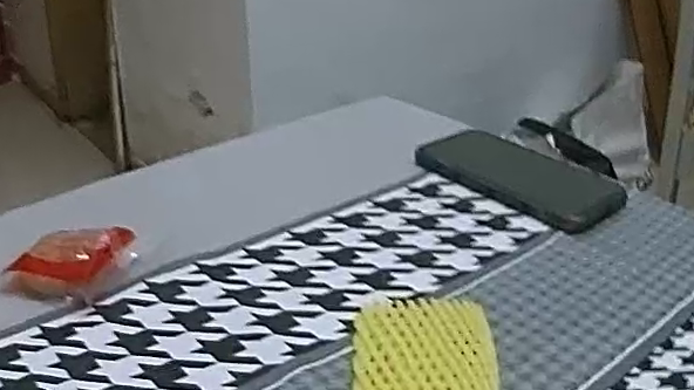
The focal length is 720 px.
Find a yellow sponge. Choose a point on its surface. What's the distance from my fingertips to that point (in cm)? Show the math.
Where the fingertips would meet: pixel (367, 369), depth ≈ 13.1 cm
Yellow sponge: pixel (424, 373), depth ≈ 33.5 cm
Ahead = object depth - fingertip depth = 33.5 - 13.1 = 20.4 cm
Right of the fingertips ≈ 2.7 cm
Down from the fingertips ≈ 5.6 cm
Total distance = √(ahead² + right² + down²) = √(20.4² + 2.7² + 5.6²) = 21.3 cm
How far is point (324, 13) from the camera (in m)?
1.554
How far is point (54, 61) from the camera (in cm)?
270.2
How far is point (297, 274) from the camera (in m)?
0.443
